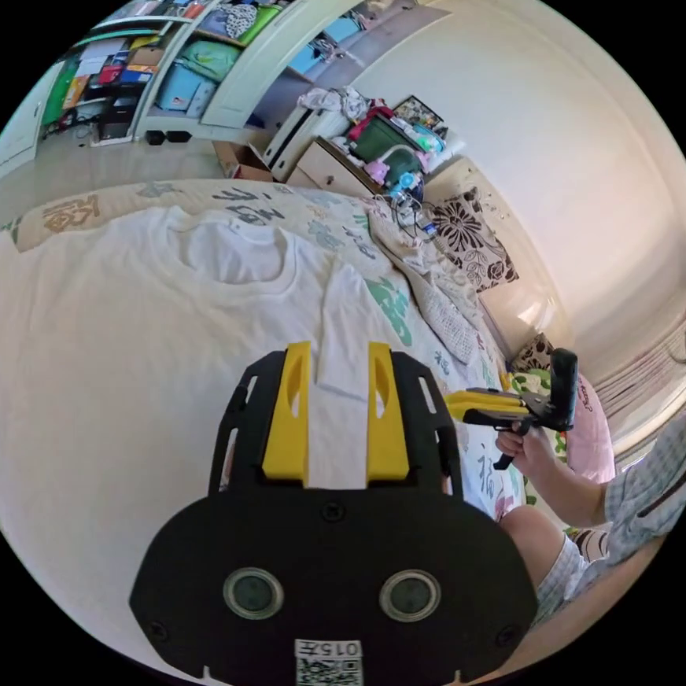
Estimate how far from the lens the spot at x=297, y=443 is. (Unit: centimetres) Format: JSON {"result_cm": 6.9}
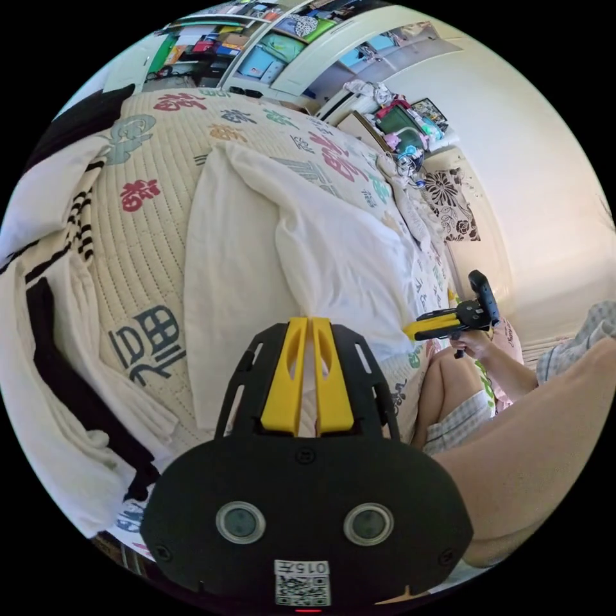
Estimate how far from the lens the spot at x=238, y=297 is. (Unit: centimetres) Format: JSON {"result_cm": 19.4}
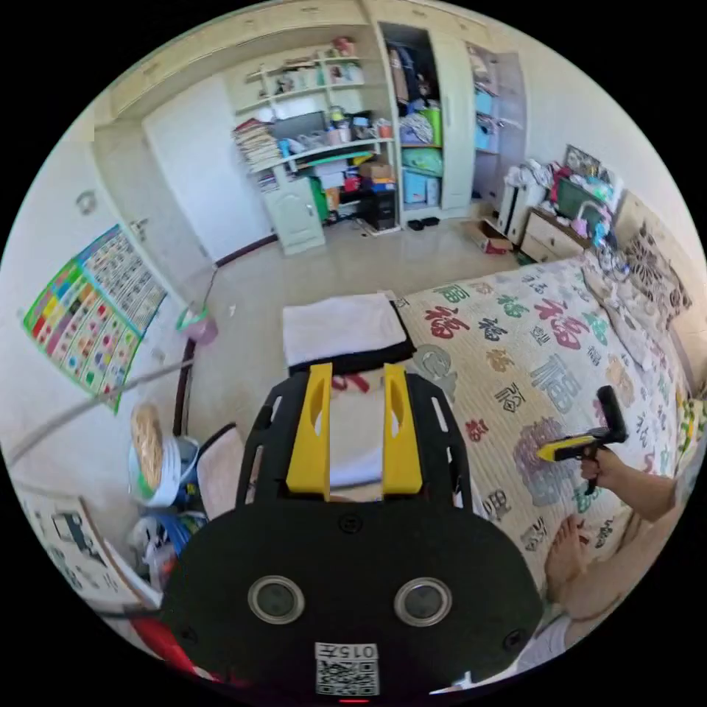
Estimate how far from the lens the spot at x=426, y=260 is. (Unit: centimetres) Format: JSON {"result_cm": 158.7}
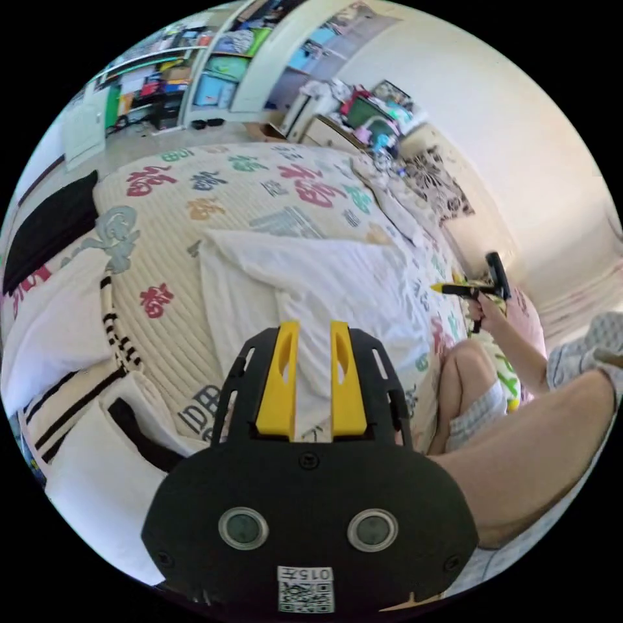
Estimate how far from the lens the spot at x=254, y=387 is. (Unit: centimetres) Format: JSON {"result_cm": 7.4}
